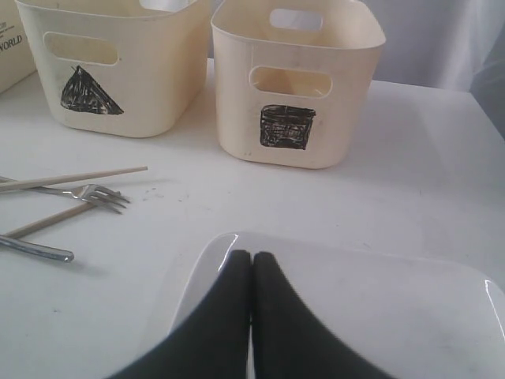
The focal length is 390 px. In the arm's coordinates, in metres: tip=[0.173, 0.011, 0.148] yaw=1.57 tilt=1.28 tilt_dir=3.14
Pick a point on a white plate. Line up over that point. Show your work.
White plate: pixel (421, 317)
Going straight down, the gripper lands: below the image
Gap right in the image ≈ 0.139 m
Gap up in the image ≈ 0.098 m
Image right, in the arm's axes = (cos(yaw), sin(yaw)) = (cos(1.57), sin(1.57)) = (0.001, 1.000)
Image up, in the arm's axes = (-sin(yaw), cos(yaw)) = (-1.000, 0.001)
Move = gap right × image right + gap up × image up = 0.139 × (0.001, 1.000) + 0.098 × (-1.000, 0.001) = (-0.098, 0.139) m
Goal = tip + move = (0.173, 0.011) + (-0.098, 0.139) = (0.075, 0.150) m
Length of the move = √((-0.098)² + 0.139²) = 0.170 m
Lined up to begin with (within 0.02 m)? 0.170 ≥ 0.02, so no
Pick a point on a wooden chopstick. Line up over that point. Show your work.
Wooden chopstick: pixel (21, 185)
Going straight down, the gripper lands: below the image
Gap right in the image ≈ -0.228 m
Gap up in the image ≈ 0.234 m
Image right, in the arm's axes = (cos(yaw), sin(yaw)) = (cos(1.57), sin(1.57)) = (0.001, 1.000)
Image up, in the arm's axes = (-sin(yaw), cos(yaw)) = (-1.000, 0.001)
Move = gap right × image right + gap up × image up = -0.228 × (0.001, 1.000) + 0.234 × (-1.000, 0.001) = (-0.234, -0.228) m
Goal = tip + move = (0.173, 0.011) + (-0.234, -0.228) = (-0.061, -0.217) m
Length of the move = √((-0.234)² + (-0.228)²) = 0.327 m
Lined up to begin with (within 0.02 m)? 0.327 ≥ 0.02, so no
